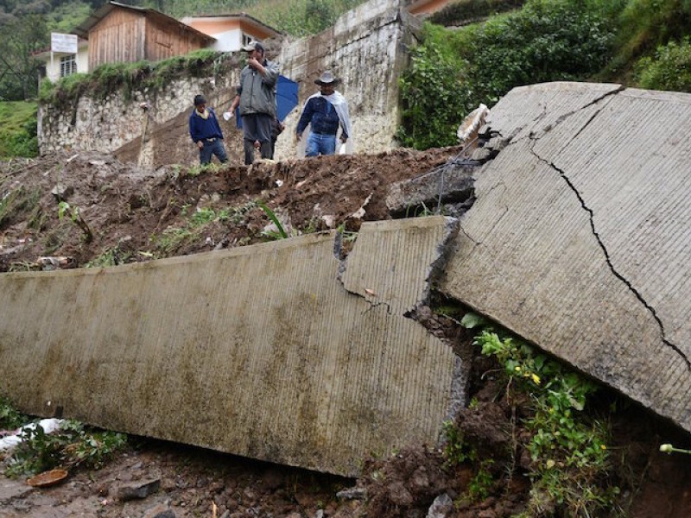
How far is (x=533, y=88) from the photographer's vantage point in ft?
11.0

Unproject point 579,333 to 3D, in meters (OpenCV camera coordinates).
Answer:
(0.86, 0.28, 2.11)

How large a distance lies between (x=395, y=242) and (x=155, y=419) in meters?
1.77

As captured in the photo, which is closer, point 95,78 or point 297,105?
point 297,105

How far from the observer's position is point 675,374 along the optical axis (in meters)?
1.87

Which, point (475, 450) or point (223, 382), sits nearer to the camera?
point (475, 450)

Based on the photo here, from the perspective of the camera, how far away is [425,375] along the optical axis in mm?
2373

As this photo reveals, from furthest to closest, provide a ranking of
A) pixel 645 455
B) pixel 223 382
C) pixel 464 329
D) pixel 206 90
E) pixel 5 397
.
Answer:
pixel 206 90
pixel 5 397
pixel 223 382
pixel 464 329
pixel 645 455

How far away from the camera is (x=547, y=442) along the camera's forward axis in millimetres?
1975

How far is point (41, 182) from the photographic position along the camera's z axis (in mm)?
7201

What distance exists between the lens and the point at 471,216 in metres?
2.76

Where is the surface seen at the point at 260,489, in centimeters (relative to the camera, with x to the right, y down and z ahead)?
(-42, 113, 279)

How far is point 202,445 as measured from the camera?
3008 mm

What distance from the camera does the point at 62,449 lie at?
11.2ft

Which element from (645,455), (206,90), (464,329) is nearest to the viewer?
(645,455)

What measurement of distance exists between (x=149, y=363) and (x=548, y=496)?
97.1 inches

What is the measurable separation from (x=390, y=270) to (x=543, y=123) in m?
1.15

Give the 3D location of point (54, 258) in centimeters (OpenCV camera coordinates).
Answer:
(-276, 0, 536)

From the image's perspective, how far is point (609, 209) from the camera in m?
2.37

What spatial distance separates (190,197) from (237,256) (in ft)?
7.70

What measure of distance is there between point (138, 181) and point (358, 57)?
414 centimetres

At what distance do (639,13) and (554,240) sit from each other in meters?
7.17

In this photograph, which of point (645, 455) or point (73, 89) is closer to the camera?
point (645, 455)
